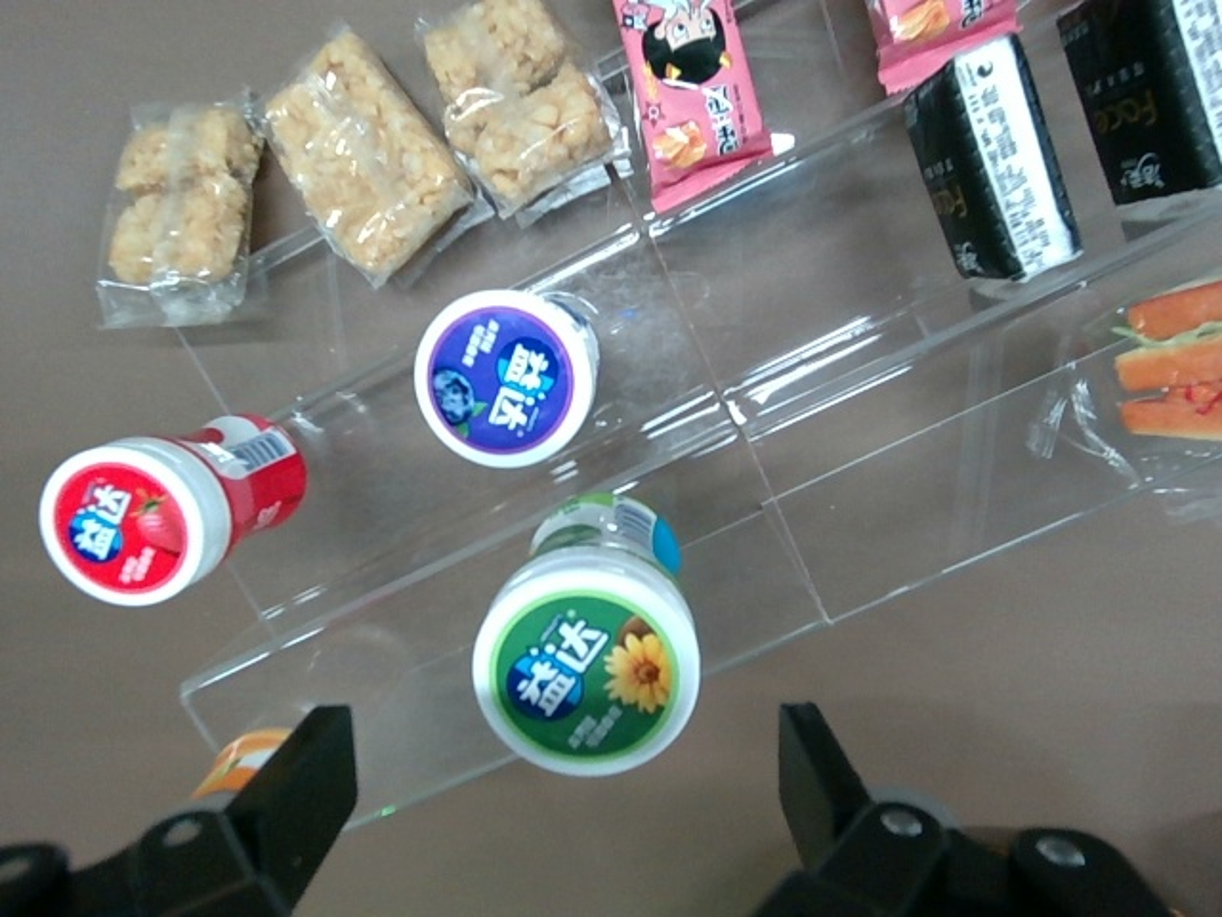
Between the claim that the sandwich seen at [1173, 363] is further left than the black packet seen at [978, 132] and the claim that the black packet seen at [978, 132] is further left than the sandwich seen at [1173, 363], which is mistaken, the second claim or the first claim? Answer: the first claim
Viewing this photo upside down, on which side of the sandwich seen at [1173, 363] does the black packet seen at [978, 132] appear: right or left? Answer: right
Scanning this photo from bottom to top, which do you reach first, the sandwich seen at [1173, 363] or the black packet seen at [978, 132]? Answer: the sandwich
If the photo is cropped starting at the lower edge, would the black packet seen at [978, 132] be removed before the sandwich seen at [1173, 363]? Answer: no
